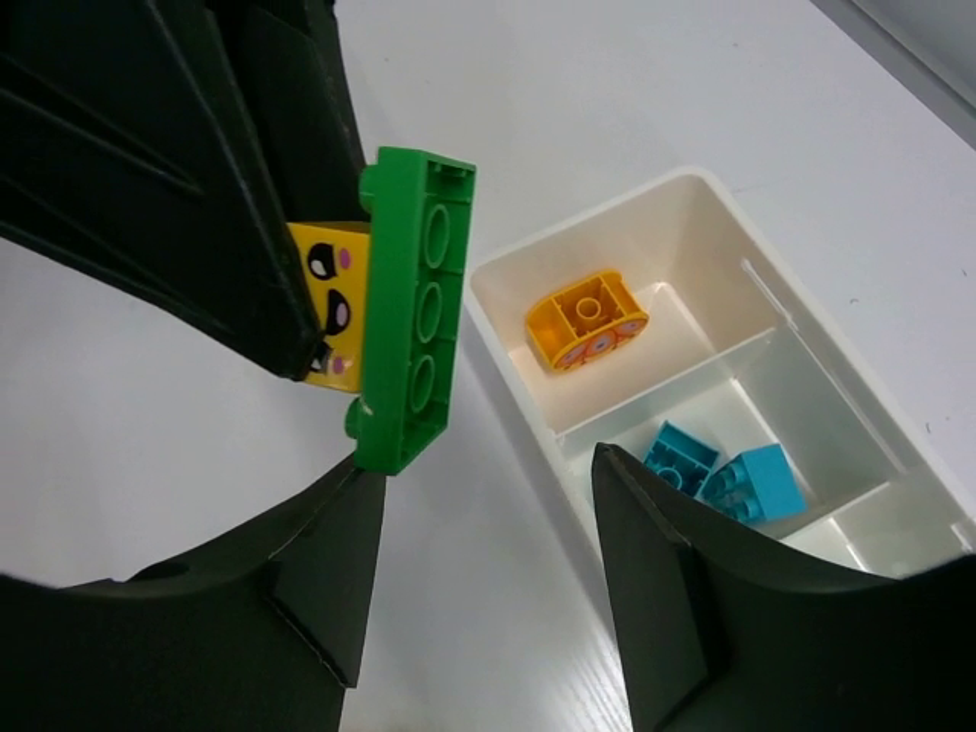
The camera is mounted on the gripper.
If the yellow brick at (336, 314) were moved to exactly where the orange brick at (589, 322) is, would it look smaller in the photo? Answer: Yes
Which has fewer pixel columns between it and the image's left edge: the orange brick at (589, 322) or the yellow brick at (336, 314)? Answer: The yellow brick
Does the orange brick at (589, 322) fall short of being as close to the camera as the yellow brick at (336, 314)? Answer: Yes
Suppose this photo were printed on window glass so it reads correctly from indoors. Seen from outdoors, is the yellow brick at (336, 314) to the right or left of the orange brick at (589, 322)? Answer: Right
